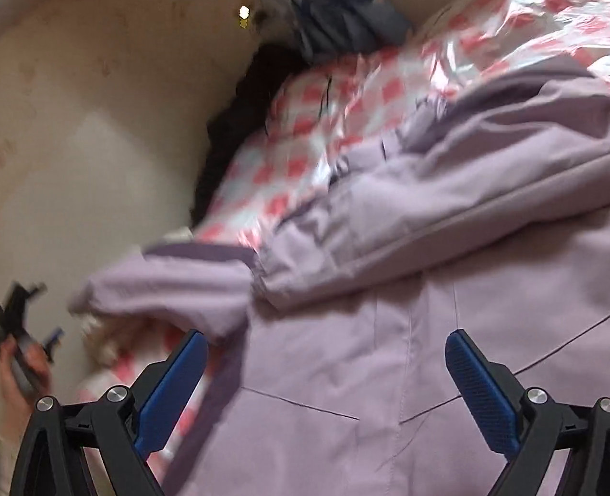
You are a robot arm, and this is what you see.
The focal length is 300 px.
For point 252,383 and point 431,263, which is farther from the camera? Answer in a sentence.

Of point 252,383 and point 431,263, the one farther from the camera is point 252,383.

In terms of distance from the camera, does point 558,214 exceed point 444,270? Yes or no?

no

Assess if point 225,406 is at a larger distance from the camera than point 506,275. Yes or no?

yes

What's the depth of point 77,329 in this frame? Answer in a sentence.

From the viewpoint of this photo, point 77,329 is 62.8 cm away.

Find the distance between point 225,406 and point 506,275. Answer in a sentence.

The distance from point 225,406 to point 506,275 is 32.7 cm.

